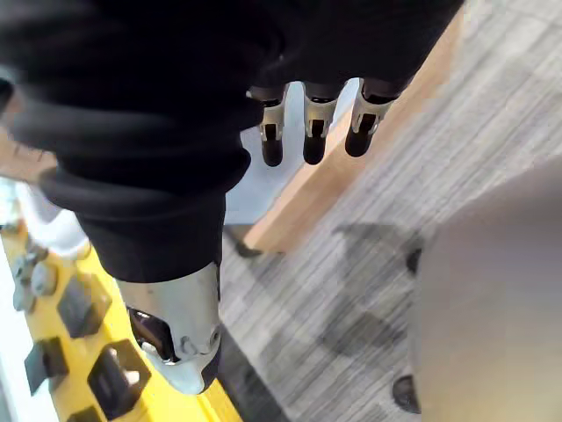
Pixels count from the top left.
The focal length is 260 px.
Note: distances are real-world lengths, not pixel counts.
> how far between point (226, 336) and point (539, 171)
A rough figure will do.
Approx. 72 cm.
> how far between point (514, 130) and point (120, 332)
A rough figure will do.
Approx. 89 cm.
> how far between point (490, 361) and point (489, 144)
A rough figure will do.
Approx. 52 cm.
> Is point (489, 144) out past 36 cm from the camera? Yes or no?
Yes.
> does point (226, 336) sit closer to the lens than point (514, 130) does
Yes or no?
No.
